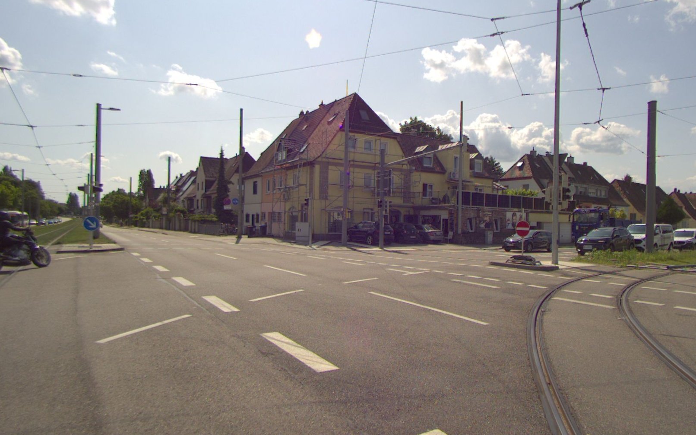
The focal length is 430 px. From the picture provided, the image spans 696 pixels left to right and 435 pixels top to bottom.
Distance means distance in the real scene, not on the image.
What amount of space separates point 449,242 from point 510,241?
4020 millimetres

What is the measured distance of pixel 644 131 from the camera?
24.2 metres

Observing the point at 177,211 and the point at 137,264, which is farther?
the point at 177,211

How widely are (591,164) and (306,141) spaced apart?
52098 mm

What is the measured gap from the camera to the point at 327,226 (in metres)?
37.4

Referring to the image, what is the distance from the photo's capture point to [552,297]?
8478 millimetres

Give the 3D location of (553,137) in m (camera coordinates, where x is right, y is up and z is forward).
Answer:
(8.54, 3.20, 17.54)

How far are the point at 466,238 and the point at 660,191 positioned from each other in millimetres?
56609

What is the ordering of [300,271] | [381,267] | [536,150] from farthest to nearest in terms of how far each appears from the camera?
1. [536,150]
2. [381,267]
3. [300,271]

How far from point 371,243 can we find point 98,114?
20.1m

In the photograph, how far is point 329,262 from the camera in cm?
1361

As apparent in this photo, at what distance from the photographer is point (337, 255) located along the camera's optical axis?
16521 millimetres

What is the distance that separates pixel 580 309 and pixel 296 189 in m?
31.3

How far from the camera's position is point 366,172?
37042 mm

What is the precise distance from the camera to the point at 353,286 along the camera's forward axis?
8.73m

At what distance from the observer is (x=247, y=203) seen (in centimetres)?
4785

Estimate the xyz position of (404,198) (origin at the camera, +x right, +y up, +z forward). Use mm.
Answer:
(5256, 1728, 39200)

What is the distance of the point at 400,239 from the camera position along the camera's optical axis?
31355 millimetres

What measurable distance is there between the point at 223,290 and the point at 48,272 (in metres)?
5.03

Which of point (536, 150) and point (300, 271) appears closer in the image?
point (300, 271)

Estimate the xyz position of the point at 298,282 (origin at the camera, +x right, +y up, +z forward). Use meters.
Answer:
(-1.06, -1.32, 9.07)

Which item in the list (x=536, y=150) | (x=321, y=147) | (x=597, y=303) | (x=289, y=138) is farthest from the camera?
(x=536, y=150)
